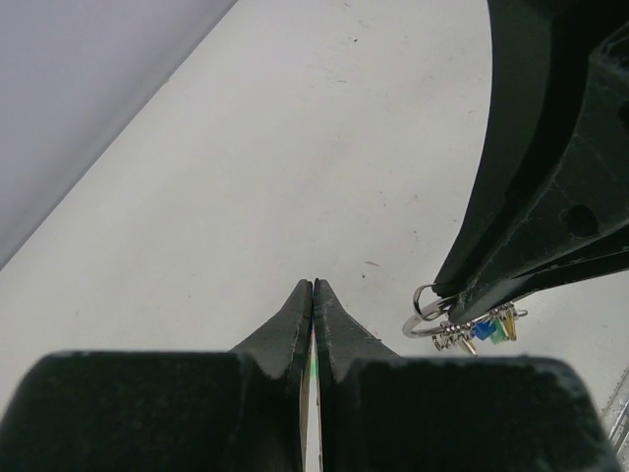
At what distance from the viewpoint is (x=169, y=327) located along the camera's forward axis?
0.45 m

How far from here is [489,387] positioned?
0.106 feet

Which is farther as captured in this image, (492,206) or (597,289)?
(597,289)

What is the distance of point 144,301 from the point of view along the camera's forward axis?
0.48 m

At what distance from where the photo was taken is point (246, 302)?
1.434 ft

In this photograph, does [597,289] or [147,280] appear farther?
[147,280]

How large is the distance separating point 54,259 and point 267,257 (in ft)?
1.10

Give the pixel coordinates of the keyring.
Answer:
(428,313)

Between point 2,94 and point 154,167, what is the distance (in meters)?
0.20

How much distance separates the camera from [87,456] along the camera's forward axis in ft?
0.10

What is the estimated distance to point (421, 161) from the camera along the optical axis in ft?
1.45

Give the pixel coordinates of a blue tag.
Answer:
(484,329)

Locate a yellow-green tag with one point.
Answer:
(506,325)

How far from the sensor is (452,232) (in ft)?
1.31

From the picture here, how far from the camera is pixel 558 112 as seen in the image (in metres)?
0.09

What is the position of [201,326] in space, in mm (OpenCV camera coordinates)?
(-129, 100, 441)

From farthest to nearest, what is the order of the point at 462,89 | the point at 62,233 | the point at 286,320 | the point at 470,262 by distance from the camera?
the point at 62,233 → the point at 462,89 → the point at 470,262 → the point at 286,320

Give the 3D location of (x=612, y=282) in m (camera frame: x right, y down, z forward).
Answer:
(0.266, 0.038, 0.341)

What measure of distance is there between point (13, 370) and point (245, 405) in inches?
24.37

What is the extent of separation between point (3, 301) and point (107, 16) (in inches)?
17.16
